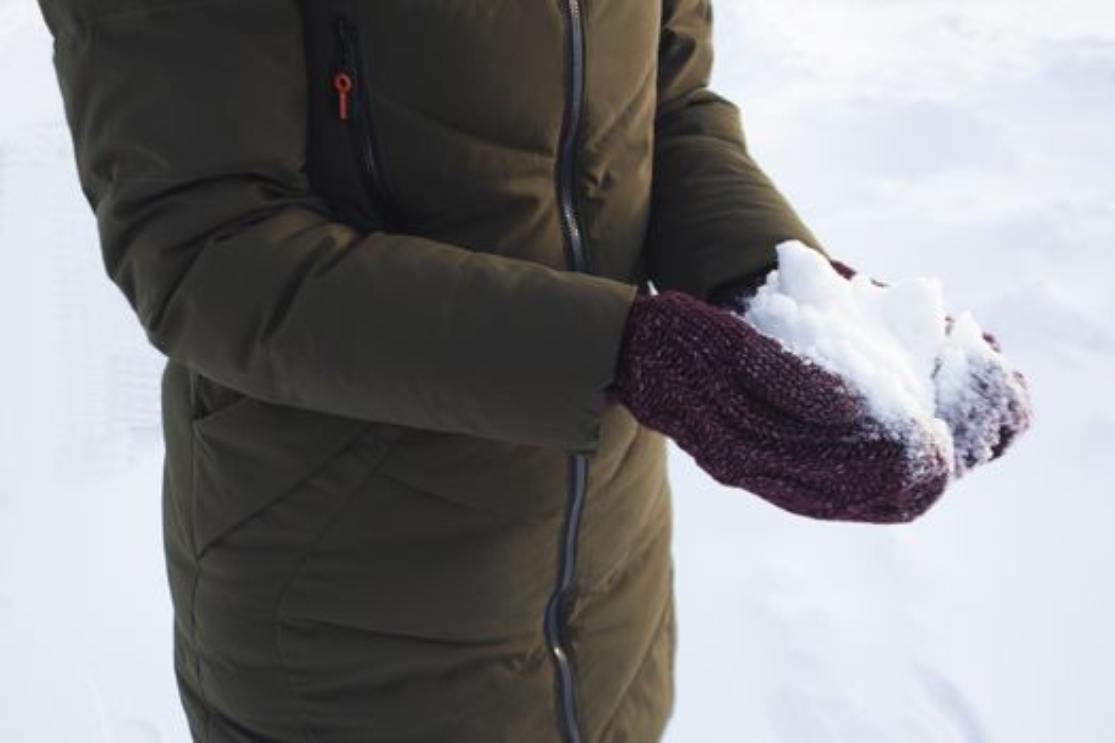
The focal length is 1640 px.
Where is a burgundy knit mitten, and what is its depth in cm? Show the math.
Position in the image: (767, 415)
Endpoints: (627, 338), (929, 504)
Apparent size = sqrt((929 - 627)^2 + (504 - 338)^2) = 345 px
Physical size ≈ 20.0 cm
Distance = focal length * physical size / apparent size = 1640 * 20.0 / 345 = 95.1 cm
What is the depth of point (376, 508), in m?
1.133
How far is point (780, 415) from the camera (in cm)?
95.3
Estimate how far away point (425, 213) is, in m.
1.072
